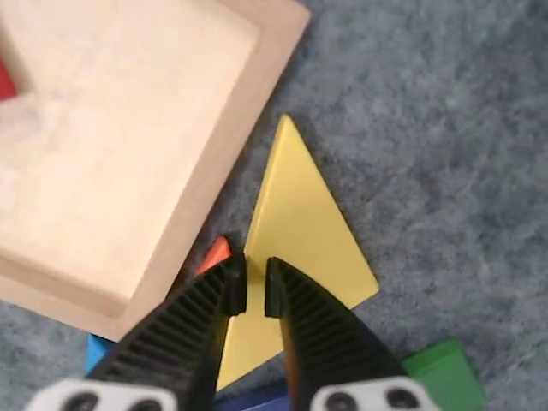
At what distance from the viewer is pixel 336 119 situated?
114 millimetres

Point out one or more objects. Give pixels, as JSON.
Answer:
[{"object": "yellow triangle", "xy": [300, 223]}]

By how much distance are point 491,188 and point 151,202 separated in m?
0.11

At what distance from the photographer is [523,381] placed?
15.4 centimetres

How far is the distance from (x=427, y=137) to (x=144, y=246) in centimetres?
9.5

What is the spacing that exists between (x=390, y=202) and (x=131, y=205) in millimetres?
82

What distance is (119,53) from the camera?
0.11 meters

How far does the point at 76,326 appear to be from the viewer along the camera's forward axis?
133 mm

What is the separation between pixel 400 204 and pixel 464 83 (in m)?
0.04

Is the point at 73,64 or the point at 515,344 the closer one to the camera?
the point at 73,64

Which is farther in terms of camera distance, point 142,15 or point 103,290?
point 103,290

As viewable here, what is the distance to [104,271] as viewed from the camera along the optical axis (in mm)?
131

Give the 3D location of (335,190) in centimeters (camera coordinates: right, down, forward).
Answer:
(2.0, -0.3, 12.2)

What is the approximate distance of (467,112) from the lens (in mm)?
113

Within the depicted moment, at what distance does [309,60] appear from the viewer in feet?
0.35

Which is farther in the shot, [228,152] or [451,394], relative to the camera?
[451,394]

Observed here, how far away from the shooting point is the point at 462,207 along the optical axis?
0.409ft

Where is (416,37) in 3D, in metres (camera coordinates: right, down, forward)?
(0.039, -0.044, 0.105)
